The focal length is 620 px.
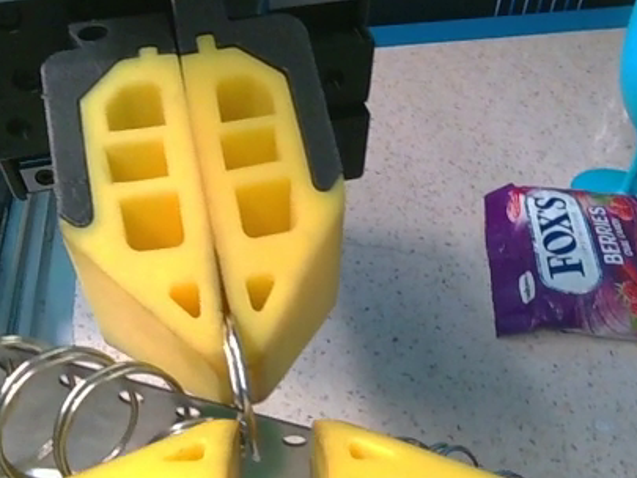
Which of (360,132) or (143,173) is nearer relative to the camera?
(143,173)

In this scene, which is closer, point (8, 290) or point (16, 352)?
point (16, 352)

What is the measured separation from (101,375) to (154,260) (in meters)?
0.021

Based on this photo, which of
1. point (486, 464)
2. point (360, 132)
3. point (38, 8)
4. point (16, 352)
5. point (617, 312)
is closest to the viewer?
point (16, 352)

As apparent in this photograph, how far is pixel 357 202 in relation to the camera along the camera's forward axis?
18.55 inches

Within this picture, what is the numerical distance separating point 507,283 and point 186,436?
1.147 feet

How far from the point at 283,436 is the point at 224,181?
0.044 m

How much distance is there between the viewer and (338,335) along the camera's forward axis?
0.376 meters

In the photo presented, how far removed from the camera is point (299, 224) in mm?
106

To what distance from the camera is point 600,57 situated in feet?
2.202

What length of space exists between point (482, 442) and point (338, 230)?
257mm

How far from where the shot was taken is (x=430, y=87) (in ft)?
1.994

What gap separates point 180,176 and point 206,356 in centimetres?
3.2

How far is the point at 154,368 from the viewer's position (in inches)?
4.09

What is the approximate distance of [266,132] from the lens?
0.113 meters

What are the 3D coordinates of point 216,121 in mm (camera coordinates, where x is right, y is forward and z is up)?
(-19, 112, 22)

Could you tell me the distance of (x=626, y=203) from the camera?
1.416 ft

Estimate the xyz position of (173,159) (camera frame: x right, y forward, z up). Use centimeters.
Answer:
(-2.6, 10.8, 1.4)

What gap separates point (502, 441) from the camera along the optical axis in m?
0.331

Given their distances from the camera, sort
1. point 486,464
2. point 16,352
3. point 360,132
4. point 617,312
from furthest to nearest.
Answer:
point 617,312, point 486,464, point 360,132, point 16,352

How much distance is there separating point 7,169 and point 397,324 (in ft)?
0.900

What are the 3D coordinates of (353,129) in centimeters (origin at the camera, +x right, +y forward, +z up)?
(0.9, 17.0, 3.0)

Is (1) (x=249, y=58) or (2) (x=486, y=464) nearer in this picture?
(1) (x=249, y=58)
